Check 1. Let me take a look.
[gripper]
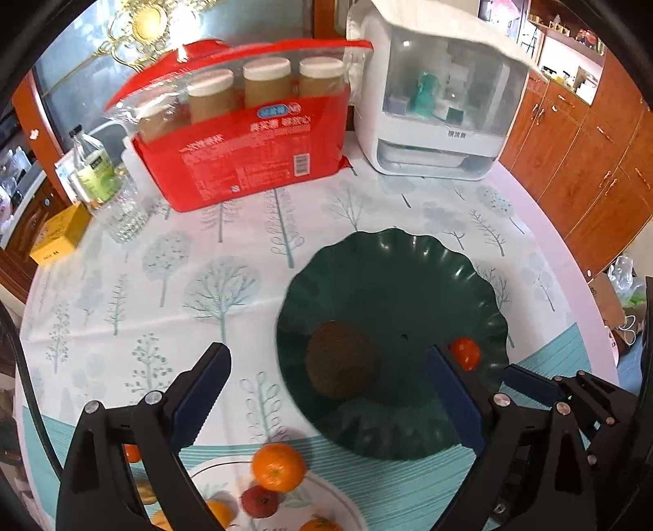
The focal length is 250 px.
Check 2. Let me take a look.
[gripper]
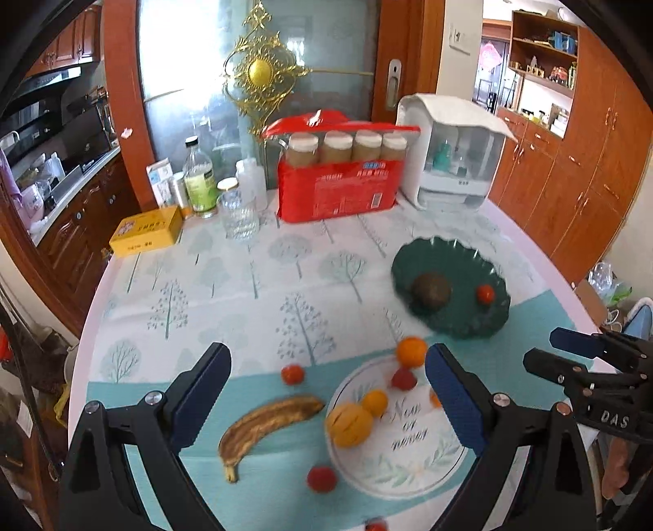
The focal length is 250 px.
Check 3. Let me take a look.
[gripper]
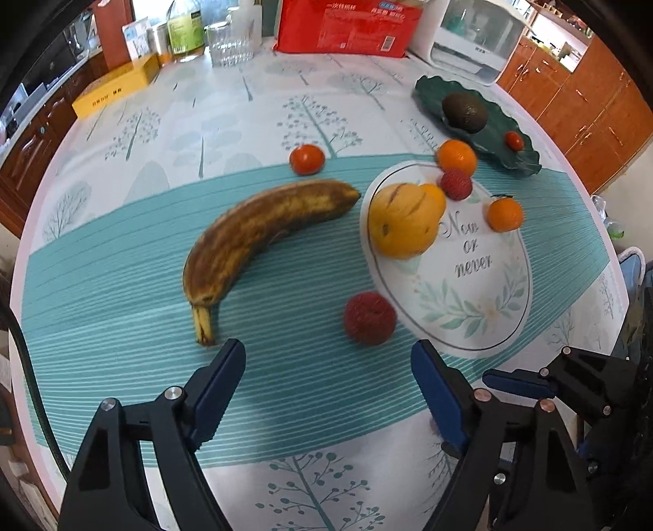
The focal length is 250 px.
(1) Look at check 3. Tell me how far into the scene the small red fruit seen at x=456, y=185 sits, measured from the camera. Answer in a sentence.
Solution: From the lens, the small red fruit seen at x=456, y=185 is about 0.205 meters away.
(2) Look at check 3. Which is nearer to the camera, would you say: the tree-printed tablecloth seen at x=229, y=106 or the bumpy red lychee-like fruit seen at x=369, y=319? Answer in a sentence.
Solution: Of the tree-printed tablecloth seen at x=229, y=106 and the bumpy red lychee-like fruit seen at x=369, y=319, the lower depth value goes to the bumpy red lychee-like fruit.
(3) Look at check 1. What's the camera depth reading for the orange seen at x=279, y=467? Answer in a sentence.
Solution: The camera sees the orange seen at x=279, y=467 at a depth of 0.153 meters.
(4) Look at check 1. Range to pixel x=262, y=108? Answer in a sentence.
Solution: The distance between the camera and pixel x=262, y=108 comes out to 0.236 meters.
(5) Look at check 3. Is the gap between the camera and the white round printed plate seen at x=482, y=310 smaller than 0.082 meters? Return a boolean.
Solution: False
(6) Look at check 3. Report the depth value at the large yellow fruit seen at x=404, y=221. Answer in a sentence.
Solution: The camera is separated from the large yellow fruit seen at x=404, y=221 by 0.150 meters.
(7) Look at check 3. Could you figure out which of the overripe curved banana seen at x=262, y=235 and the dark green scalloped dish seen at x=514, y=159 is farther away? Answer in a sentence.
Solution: Of the overripe curved banana seen at x=262, y=235 and the dark green scalloped dish seen at x=514, y=159, the more remote from the camera is the dark green scalloped dish.
